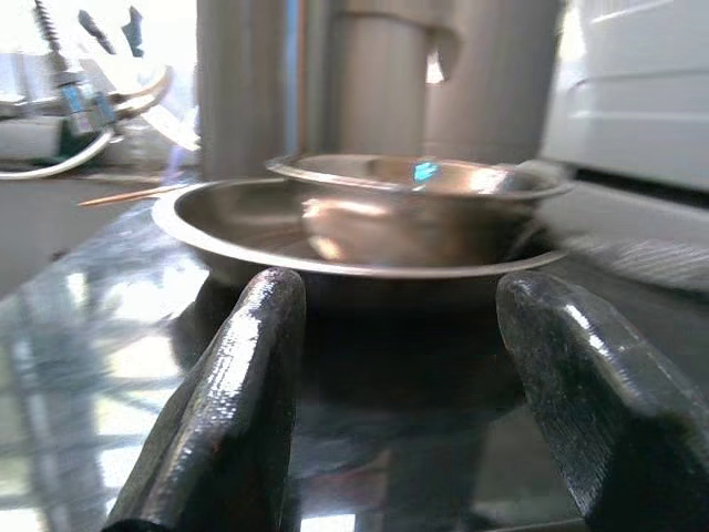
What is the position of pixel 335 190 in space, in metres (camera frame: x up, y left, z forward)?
(0.029, 0.008, 0.183)

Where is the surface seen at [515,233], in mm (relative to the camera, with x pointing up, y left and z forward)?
(11, -68, 182)

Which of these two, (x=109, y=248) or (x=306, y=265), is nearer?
(x=306, y=265)

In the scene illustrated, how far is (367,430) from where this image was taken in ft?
0.391

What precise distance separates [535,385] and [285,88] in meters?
0.301

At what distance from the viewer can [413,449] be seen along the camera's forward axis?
0.114m

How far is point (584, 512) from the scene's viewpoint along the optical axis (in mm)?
70

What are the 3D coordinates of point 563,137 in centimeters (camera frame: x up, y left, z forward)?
(12.5, -21.6, 44.3)

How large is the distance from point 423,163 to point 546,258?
4.61 inches

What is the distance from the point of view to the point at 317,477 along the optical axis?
103 mm

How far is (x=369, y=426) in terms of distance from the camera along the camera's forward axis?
121 millimetres

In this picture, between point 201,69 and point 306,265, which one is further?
point 201,69

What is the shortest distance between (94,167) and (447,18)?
1.411ft

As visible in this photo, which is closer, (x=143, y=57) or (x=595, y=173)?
(x=595, y=173)

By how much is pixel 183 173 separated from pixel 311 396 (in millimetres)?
443

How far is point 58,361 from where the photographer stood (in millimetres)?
137

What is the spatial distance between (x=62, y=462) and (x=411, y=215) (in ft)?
0.435

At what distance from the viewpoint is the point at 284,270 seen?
0.096 m

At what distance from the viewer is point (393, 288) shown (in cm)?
13.8

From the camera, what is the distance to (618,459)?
0.199 ft

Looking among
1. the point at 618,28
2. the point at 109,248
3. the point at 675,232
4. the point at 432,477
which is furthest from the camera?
the point at 618,28

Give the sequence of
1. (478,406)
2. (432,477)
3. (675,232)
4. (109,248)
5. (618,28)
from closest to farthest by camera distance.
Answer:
(432,477) < (478,406) < (109,248) < (675,232) < (618,28)

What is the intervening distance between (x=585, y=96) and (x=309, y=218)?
1.151 feet
